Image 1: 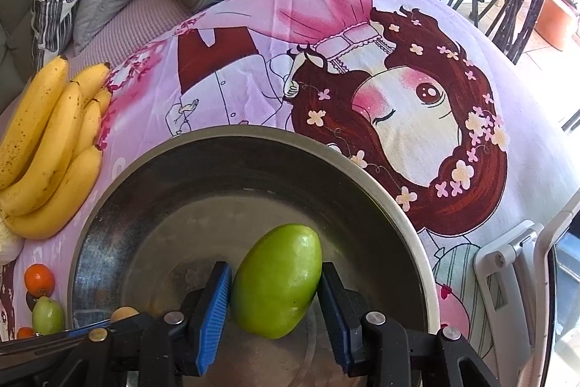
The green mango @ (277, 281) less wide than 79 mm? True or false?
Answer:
True
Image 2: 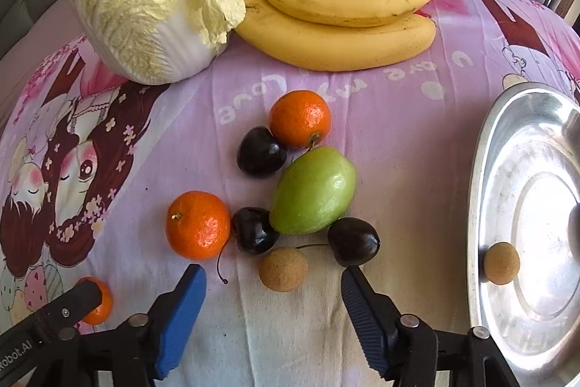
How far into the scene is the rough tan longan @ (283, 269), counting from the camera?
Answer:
Depth: 133 mm.
